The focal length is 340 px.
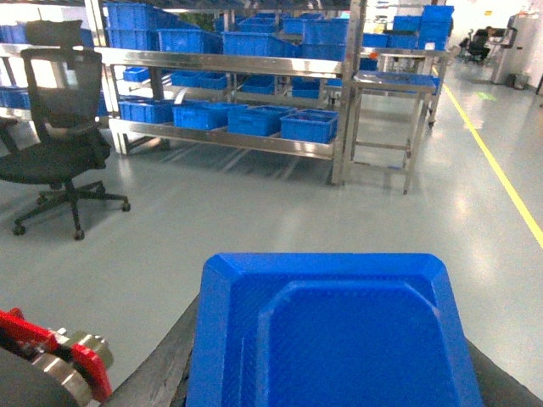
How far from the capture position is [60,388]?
1.281 feet

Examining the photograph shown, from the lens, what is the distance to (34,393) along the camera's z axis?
0.378 metres

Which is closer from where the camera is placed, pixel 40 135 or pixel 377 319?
pixel 377 319

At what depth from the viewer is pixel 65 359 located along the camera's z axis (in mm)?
426

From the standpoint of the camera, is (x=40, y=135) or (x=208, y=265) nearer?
(x=208, y=265)

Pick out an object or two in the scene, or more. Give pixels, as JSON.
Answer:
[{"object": "black office chair", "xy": [64, 127]}, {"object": "small steel table", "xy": [390, 85]}, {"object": "steel rack", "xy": [230, 64]}, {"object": "blue bin", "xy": [310, 126]}, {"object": "bottom shelf", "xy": [230, 140]}]

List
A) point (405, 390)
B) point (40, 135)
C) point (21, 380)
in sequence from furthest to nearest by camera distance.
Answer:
point (40, 135) > point (21, 380) > point (405, 390)

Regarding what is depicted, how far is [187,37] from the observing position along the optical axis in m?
2.361

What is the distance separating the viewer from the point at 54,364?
40.5 cm

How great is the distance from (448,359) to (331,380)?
21 mm

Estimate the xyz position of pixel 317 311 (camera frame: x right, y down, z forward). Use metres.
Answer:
(0.007, 0.018, 0.063)

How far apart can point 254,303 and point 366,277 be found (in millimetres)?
22

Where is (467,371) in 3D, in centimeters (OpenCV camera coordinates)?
(3.3, 2.9, 6.1)

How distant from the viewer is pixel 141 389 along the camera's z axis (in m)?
0.061

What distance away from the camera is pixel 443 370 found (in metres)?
0.060

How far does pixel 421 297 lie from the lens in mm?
65

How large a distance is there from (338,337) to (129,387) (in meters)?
0.040
